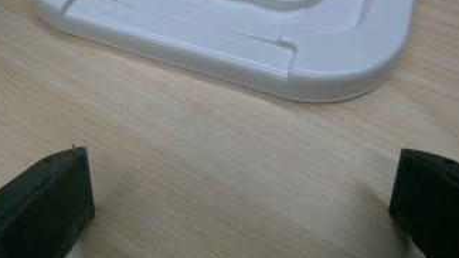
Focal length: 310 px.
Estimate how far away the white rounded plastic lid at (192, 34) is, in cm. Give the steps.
Actual span ≈ 13.1 cm
Edge pixels: (74, 34), (407, 34)
Span in pixels = 407 − 74 = 333 px
Distance = focal length × actual span / span in pixels = 310 × 13.1 / 333 = 12.2 cm
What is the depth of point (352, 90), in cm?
11.1
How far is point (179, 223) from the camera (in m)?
0.10
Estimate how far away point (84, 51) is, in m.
0.13
